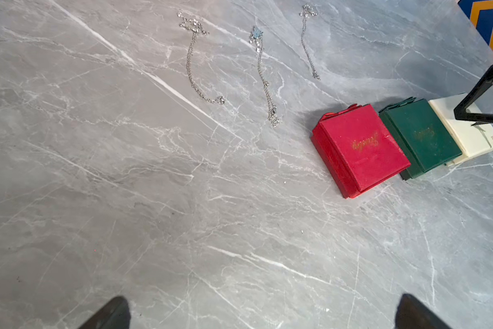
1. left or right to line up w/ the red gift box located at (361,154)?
I'm going with right.
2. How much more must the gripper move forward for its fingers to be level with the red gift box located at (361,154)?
Approx. 21.0 centimeters.
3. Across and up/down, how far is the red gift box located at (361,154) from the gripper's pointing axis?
Go 10.8 centimeters to the right and 5.1 centimeters down.
